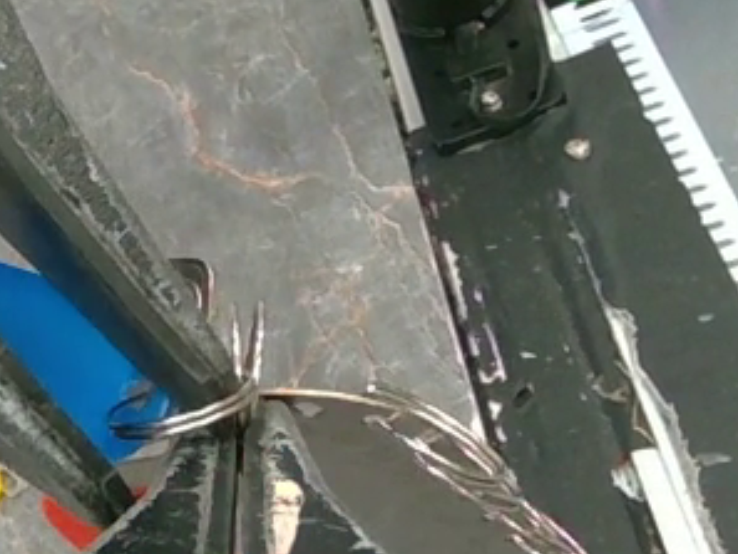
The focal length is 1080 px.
> distance camera pixel x=11, y=217
I need it in cm. Digits only.
12.6
> Let me know the depth of pixel x=232, y=396. I need it in cm. Digits only.
12.4
> How far away does pixel x=108, y=249 sit from the point where this was shot (cm)? Digits only.
11.3
> Guess how far pixel x=652, y=264 is from the lens. I need it in cm. Digits only.
48.0
